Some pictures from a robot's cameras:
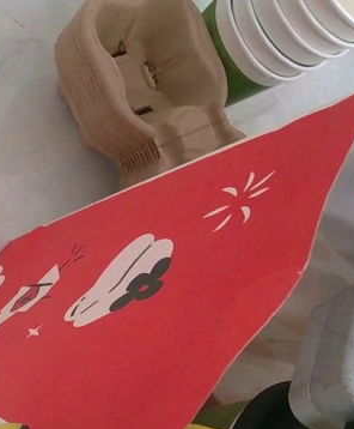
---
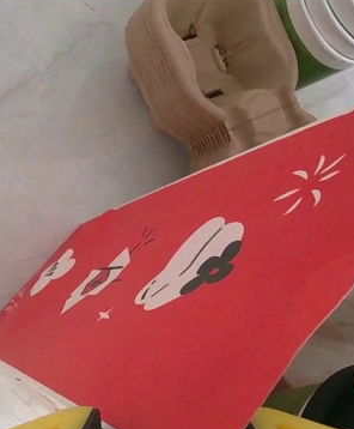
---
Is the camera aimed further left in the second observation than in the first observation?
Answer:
Yes
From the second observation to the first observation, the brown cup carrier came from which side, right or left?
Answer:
Right
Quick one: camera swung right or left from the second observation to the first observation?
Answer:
Right
